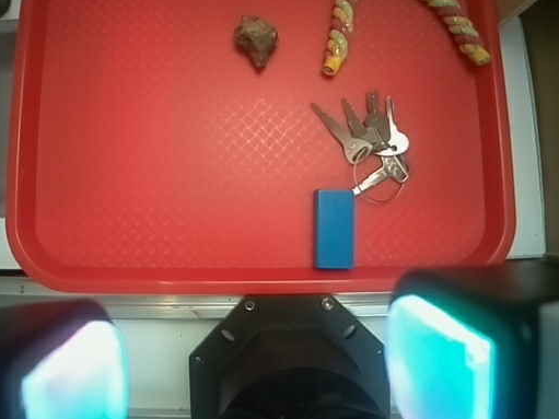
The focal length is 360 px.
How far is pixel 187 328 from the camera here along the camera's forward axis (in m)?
0.29

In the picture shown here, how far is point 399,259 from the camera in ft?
0.99

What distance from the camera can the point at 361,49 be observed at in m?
0.30

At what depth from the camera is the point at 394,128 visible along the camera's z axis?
298 mm

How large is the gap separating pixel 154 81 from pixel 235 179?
4.26 inches

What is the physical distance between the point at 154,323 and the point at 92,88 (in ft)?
0.67

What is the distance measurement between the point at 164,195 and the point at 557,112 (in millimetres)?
337

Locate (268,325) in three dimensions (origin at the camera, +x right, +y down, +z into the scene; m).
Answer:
(-0.008, 0.089, 0.280)

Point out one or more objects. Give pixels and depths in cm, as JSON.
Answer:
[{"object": "blue block", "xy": [334, 228], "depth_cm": 28.4}, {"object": "red tray", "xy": [147, 147], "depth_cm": 29.1}, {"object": "rock", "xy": [256, 41], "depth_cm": 27.0}]

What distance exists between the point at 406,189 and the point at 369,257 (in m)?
0.06

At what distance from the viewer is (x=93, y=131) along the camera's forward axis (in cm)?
28.9

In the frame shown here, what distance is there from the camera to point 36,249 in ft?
0.92

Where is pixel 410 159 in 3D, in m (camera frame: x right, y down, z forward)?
(0.109, -0.042, 0.302)

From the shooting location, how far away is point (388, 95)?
0.30m

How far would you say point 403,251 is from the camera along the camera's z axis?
302 mm
